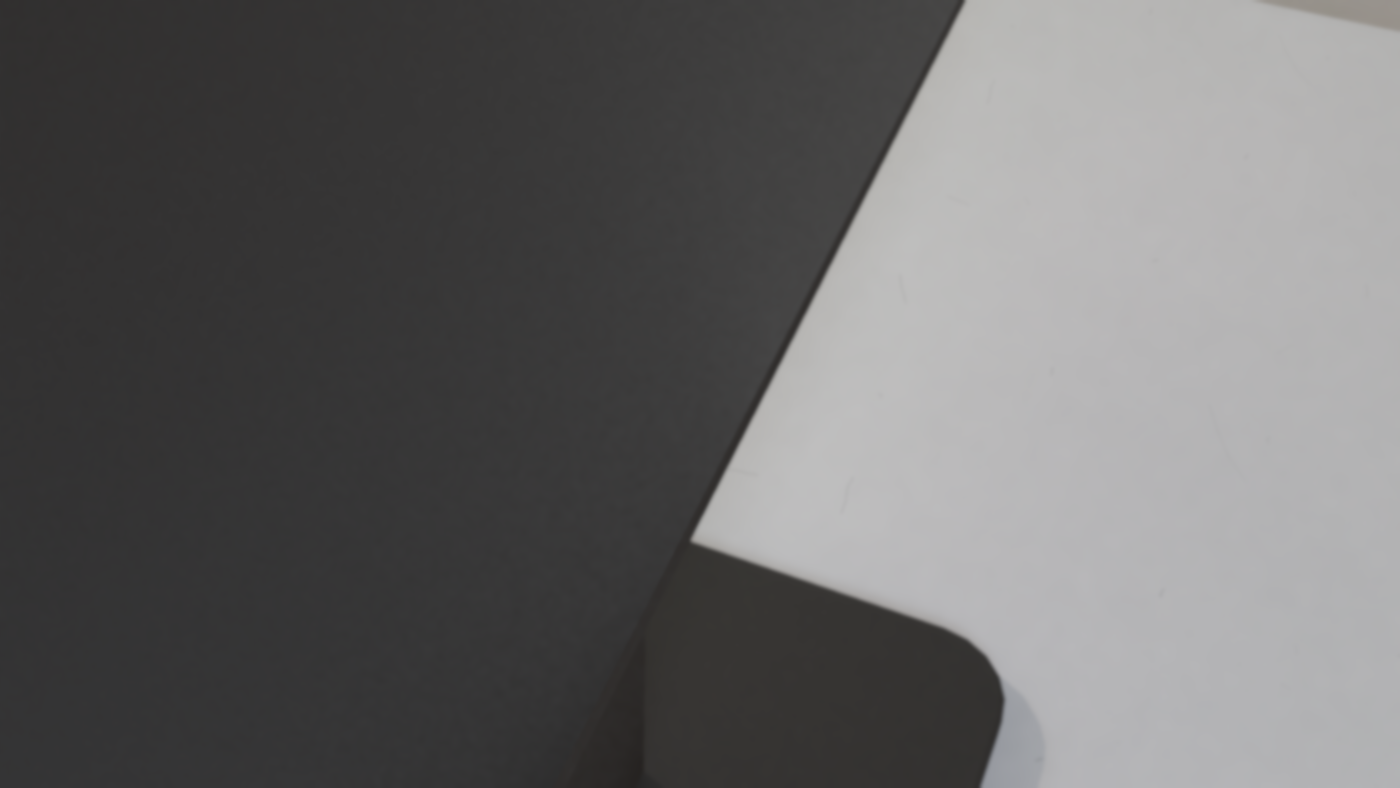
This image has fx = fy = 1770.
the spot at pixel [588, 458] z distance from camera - 320 millimetres
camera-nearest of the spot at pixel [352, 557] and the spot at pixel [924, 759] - the spot at pixel [352, 557]
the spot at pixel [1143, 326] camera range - 644 millimetres
